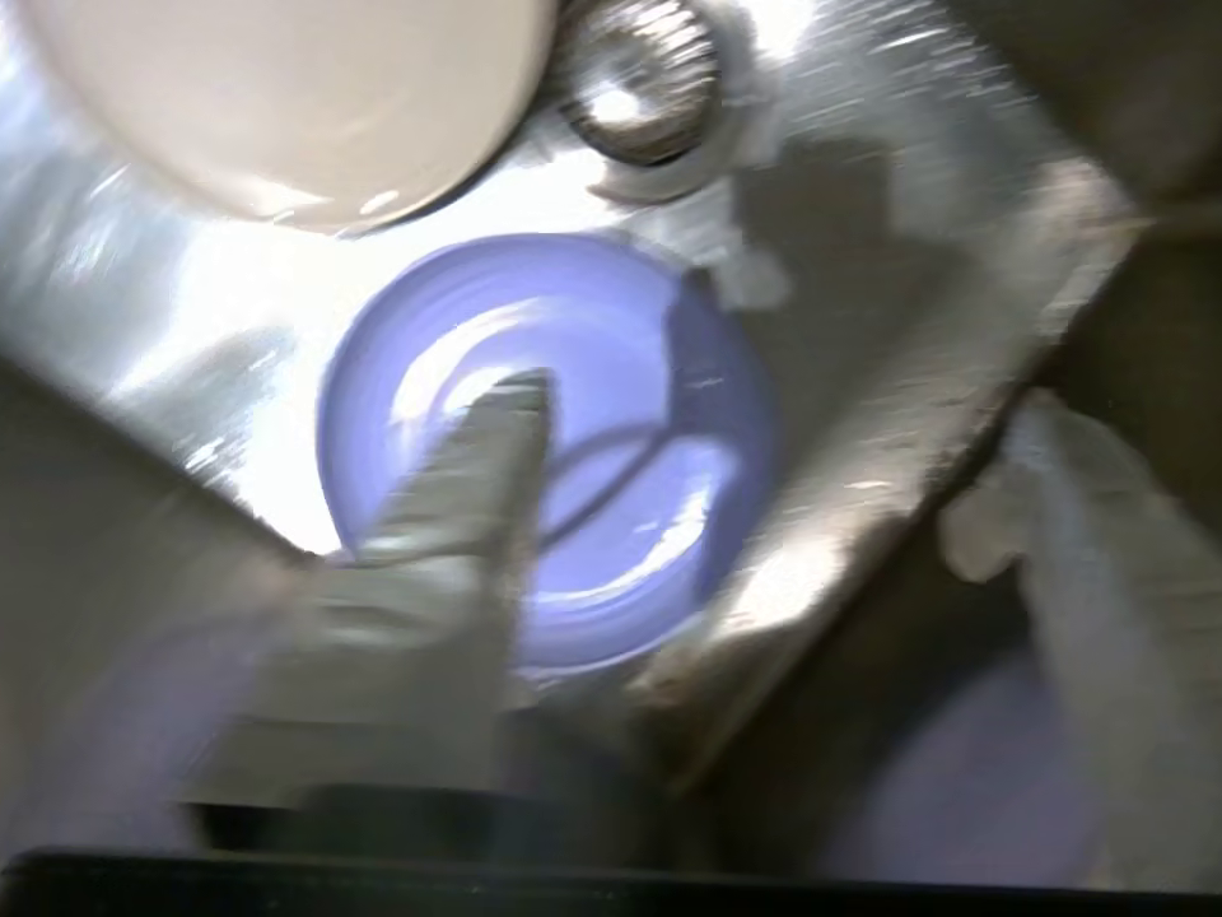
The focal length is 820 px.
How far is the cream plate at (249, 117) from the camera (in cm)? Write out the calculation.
True span ≈ 17.1 cm
Opposite edges: (75, 117), (522, 117)
Apparent span = 522 - 75 = 447 px
Distance = focal length × true span / apparent span = 820 × 17.1 / 447 = 31.4 cm
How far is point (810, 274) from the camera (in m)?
0.39
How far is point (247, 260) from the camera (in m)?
0.35
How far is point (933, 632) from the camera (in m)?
0.33
